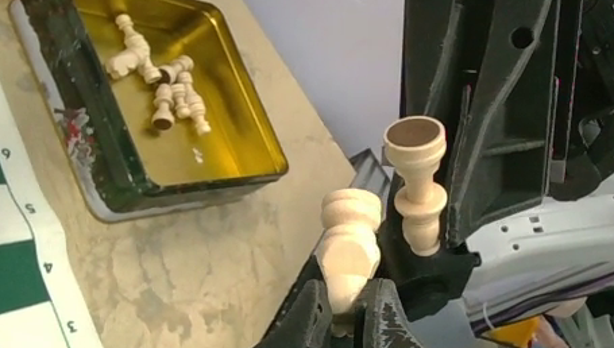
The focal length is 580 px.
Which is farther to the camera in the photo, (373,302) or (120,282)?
(120,282)

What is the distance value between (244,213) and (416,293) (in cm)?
17.0

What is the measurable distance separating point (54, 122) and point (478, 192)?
1.035 feet

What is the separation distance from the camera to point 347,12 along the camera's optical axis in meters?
0.734

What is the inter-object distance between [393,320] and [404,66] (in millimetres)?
130

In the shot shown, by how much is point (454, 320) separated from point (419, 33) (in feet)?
2.112

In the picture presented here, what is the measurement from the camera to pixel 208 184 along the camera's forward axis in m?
0.427

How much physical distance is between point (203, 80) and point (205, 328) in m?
0.239

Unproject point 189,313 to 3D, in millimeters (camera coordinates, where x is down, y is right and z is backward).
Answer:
(100, -82, -425)

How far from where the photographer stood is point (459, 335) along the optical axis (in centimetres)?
76.8

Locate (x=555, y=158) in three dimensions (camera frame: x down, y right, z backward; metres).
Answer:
(-0.007, 0.103, -0.230)

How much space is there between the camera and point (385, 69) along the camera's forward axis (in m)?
0.750

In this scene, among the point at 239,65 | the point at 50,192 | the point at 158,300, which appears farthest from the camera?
the point at 239,65

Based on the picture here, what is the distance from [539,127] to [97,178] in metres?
0.283

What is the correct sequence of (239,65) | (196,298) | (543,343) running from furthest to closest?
(543,343) → (239,65) → (196,298)

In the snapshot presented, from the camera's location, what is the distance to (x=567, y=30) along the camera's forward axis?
222 millimetres

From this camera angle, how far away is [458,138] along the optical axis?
7.07 inches

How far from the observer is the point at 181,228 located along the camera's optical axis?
45.8 cm

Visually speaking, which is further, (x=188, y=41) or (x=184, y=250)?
(x=188, y=41)

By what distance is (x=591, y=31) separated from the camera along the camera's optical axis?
0.272 m

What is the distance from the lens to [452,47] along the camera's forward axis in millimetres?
206

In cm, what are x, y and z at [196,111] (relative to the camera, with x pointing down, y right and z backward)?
(-5.3, -9.1, -51.0)

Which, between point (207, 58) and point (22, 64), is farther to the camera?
point (207, 58)
